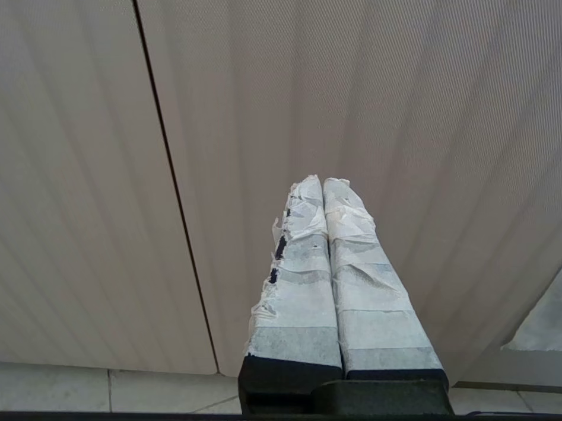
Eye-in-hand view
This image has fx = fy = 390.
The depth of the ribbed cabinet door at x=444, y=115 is 304 millimeters.
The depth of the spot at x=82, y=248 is 439 millimeters.
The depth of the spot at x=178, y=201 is 380 millimeters.
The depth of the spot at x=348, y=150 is 331 millimeters.
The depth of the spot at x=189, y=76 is 290 millimeters.
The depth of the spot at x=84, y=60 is 285 millimeters.
